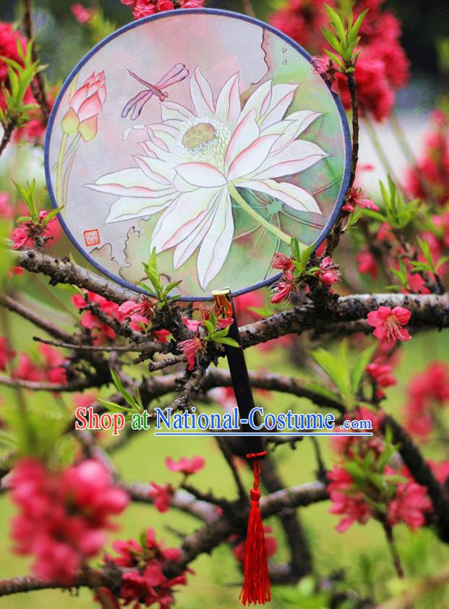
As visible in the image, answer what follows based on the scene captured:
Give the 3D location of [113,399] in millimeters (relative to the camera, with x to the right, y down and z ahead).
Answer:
(-130, 112, 745)

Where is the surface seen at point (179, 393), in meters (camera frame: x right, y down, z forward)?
(-0.04, 0.08, 0.55)

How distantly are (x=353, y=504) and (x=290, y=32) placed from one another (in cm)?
83

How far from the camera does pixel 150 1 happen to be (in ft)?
2.22

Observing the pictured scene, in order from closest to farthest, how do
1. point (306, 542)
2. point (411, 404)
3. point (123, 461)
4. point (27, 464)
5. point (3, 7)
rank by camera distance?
point (27, 464) < point (306, 542) < point (411, 404) < point (123, 461) < point (3, 7)

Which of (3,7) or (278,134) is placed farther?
(3,7)

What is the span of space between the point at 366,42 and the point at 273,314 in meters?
0.66

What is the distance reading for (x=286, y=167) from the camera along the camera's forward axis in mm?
626

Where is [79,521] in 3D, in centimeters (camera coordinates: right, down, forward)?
(-7, 11, 31)

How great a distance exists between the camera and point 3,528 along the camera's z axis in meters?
2.01

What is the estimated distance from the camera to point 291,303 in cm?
106

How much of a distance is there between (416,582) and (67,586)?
0.41 m

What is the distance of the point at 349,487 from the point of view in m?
0.60

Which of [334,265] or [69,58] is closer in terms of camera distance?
[334,265]

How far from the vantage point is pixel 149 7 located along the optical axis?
2.20ft

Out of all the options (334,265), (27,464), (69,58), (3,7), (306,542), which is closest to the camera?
(27,464)

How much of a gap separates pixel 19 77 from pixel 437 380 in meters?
1.40

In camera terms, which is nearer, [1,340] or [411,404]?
[1,340]

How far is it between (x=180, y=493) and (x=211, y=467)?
1.41 metres

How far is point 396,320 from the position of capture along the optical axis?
625 mm

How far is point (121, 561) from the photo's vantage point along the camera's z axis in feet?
2.45

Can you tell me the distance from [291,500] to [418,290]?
12.5 inches

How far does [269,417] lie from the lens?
83 centimetres
